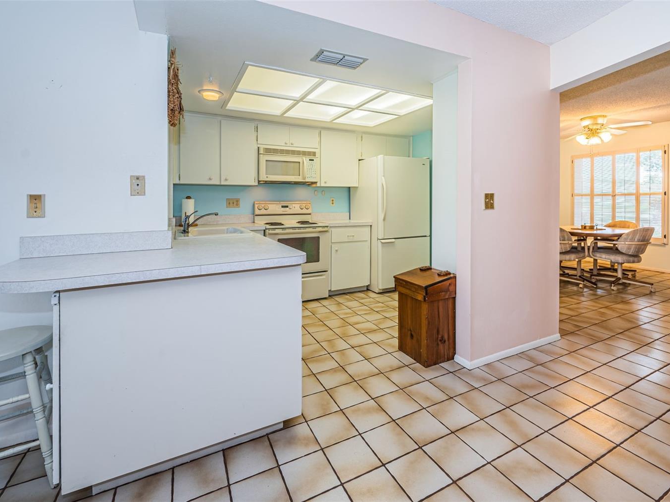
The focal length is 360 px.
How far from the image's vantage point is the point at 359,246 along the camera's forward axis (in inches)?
184

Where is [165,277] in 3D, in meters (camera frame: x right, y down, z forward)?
(-0.68, 0.11, 1.44)

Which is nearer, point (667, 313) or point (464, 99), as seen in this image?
point (464, 99)

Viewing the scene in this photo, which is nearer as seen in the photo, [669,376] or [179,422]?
[179,422]

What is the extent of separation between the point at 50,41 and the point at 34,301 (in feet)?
4.22

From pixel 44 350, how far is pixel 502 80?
3.17m

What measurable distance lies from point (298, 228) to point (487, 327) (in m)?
2.37

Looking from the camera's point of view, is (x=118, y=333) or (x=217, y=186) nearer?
(x=118, y=333)

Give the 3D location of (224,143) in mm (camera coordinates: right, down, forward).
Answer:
(-1272, -1245, 4142)

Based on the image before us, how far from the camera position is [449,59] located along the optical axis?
241 cm

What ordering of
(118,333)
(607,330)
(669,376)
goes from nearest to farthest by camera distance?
(118,333) → (669,376) → (607,330)

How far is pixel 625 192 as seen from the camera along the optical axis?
19.4 ft

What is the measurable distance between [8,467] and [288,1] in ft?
8.41

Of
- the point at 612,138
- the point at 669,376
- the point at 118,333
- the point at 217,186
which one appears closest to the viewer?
the point at 118,333

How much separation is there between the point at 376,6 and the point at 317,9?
0.39 meters

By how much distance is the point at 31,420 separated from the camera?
1786 mm

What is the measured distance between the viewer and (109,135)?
6.31 ft

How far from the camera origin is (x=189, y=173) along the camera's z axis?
4002 millimetres

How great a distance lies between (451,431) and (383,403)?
1.38ft

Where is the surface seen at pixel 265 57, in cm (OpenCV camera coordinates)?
(-48, -135, 250)

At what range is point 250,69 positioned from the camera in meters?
2.90

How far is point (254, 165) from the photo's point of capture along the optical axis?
170 inches

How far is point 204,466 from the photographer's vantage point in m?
1.61
